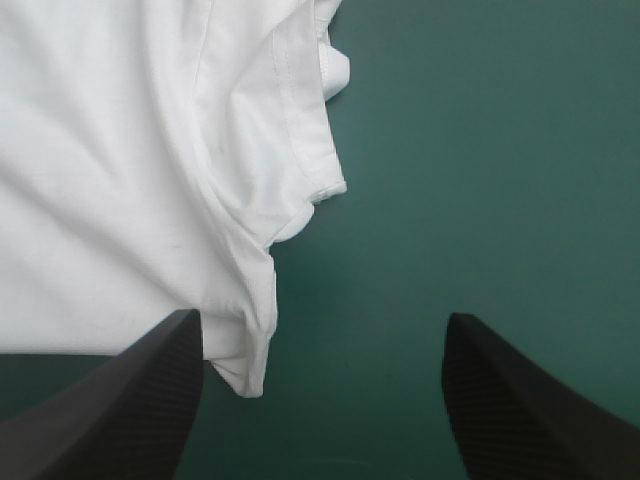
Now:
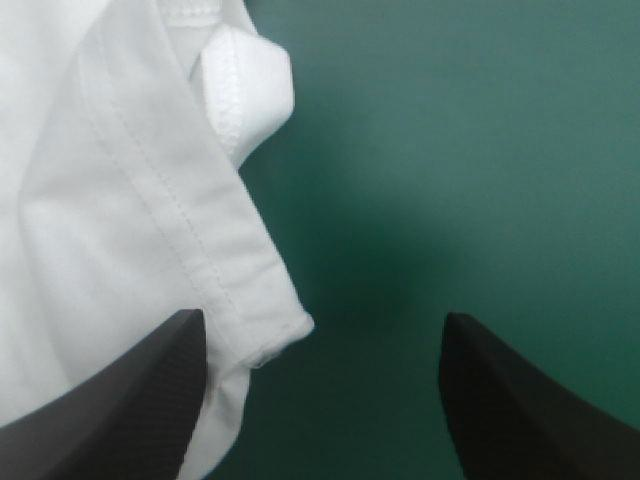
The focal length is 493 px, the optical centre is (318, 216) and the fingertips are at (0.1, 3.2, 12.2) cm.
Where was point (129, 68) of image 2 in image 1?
[295, 39]
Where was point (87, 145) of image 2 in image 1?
[268, 69]
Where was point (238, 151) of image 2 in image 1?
[324, 93]
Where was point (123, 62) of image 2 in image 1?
[293, 36]
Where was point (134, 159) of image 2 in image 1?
[285, 80]
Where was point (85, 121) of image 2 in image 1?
[271, 58]
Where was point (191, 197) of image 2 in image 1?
[302, 106]
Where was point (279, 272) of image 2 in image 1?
[334, 157]
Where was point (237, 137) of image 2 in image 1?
[324, 86]
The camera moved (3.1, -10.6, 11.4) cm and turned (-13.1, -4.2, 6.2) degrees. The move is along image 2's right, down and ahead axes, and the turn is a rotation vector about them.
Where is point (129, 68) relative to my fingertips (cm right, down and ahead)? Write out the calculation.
Same point in image 1: (295, 39)
Lens distortion: small
With the camera's turn undone = (295, 39) rotated by (13.1, 4.2, -6.2) degrees = (303, -99)
Shift in x = 303 − 129 = 174 px
Pixels from centre = 303 − 318 = -15 px
Depth = (focal length × move right − pixels from centre × move ahead) / shift = (493 × 3.1 − (-15) × 11.4) / 174 = (1528.3 − (-171)) / 174 = 1699.3 / 174 = 9.8 cm
Right of the camera = (x − centre x) × depth / focal length = (129 − 318) × 9.8 / 493 = -3.8 cm
Down from the camera = (y − centre y) × depth / focal length = (68 − 216) × 9.8 / 493 = -2.9 cm
Offset = (right, down, depth) − fingertips = (-3.8, -2.9, 9.8) − (0.1, 3.2, 12.2) = (-3.9, -6.1, -2.4) cm
If I closed now, would that point be between the fingertips? no
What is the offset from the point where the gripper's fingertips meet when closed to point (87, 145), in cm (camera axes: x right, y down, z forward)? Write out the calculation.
Same point in image 1: (268, 69)
Lens distortion: small
With the camera's turn undone = (268, 69) rotated by (13.1, 4.2, -6.2) degrees = (278, -58)
Shift in y = -58 − 145 = -203 px
Pixels from centre = -58 − 216 = -274 px
Depth = (focal length × move down − pixels from centre × move ahead) / shift = (493 × (-10.6) − (-274) × 11.4) / (-203) = (-5225.8 − (-3123.6)) / (-203) = -2102.2 / (-203) = 10.4 cm
Right of the camera = (x − centre x) × depth / focal length = (87 − 318) × 10.4 / 493 = -4.9 cm
Down from the camera = (y − centre y) × depth / focal length = (145 − 216) × 10.4 / 493 = -1.5 cm
Offset = (right, down, depth) − fingertips = (-4.9, -1.5, 10.4) − (0.1, 3.2, 12.2) = (-5.0, -4.7, -1.8) cm
If I closed now, would that point be between the fingertips? no
